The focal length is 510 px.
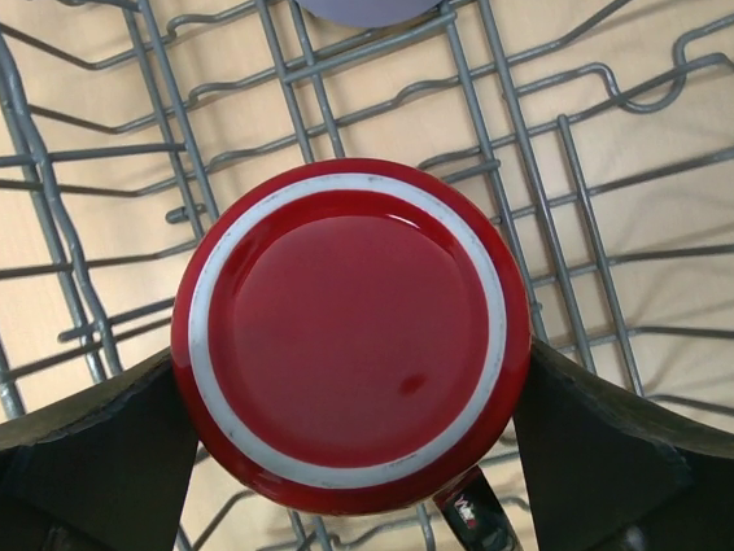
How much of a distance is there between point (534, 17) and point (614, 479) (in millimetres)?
179

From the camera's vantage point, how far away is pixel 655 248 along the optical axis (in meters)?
0.20

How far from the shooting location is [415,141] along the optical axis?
207 millimetres

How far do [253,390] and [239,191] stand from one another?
0.13m

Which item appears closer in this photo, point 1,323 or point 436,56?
point 436,56

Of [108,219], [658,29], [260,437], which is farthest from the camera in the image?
[108,219]

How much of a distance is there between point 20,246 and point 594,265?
258mm

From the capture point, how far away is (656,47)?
0.19 meters

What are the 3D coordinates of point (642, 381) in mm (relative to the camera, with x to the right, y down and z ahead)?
(109, 42, 199)

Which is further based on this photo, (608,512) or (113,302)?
(113,302)

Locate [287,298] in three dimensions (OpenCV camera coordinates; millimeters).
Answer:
(-18, 5, 115)

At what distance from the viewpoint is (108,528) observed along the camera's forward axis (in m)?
0.09

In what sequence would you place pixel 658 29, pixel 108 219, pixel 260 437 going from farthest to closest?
pixel 108 219 > pixel 658 29 > pixel 260 437

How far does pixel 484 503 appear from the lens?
0.12 m

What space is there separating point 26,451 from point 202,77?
0.19m

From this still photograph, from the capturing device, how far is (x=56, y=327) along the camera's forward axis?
0.24 m

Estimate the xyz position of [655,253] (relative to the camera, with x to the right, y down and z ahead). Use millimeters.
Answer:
(105, -8, 183)

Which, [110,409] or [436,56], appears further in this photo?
[436,56]

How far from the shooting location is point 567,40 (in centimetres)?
18.9

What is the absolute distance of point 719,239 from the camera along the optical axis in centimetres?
19.1

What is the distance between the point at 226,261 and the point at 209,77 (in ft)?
0.46

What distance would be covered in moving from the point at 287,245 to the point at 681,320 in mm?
164

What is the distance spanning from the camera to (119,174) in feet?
0.76
